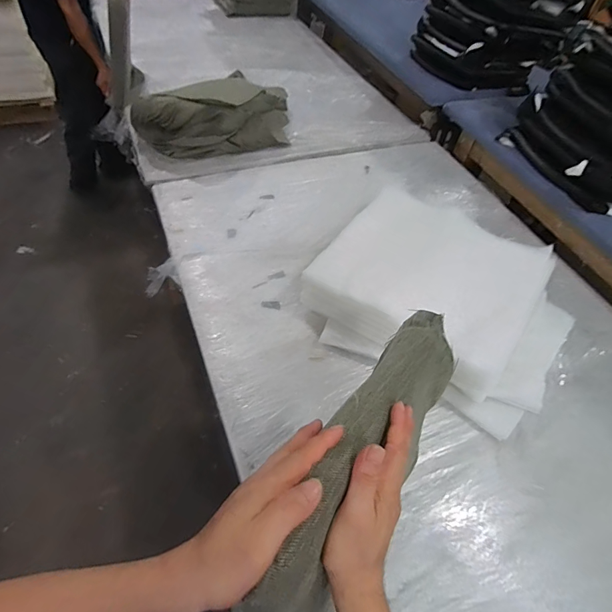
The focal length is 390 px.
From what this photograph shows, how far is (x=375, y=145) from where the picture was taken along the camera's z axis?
5.266ft

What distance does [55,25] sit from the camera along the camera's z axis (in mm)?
1669

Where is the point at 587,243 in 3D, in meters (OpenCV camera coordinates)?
(0.934, -0.207, 1.280)

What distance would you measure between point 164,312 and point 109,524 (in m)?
0.812

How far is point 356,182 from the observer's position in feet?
4.711

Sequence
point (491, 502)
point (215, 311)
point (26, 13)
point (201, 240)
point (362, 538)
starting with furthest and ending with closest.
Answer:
point (26, 13) > point (201, 240) > point (215, 311) > point (491, 502) > point (362, 538)

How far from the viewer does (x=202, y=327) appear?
1010 mm

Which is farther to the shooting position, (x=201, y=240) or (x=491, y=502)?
(x=201, y=240)

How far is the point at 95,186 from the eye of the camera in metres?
2.186

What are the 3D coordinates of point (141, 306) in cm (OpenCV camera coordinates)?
(-73.6, 0.1, 172.5)

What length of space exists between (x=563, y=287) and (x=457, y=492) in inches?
29.06

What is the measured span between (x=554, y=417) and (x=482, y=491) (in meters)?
0.257

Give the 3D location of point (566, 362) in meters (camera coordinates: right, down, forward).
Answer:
(0.686, 0.149, 1.018)

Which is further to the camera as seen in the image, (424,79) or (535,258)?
(424,79)

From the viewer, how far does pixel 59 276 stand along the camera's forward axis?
6.006ft

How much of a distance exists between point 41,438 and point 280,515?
1450 mm

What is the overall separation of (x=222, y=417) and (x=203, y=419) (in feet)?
2.078

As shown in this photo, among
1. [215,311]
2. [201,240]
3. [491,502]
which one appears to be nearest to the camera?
[491,502]

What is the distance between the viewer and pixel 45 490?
1278mm

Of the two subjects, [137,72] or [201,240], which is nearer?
[201,240]

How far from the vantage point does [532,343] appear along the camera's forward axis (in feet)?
3.216

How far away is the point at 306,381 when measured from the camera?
0.940 meters

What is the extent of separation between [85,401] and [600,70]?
2.085 metres
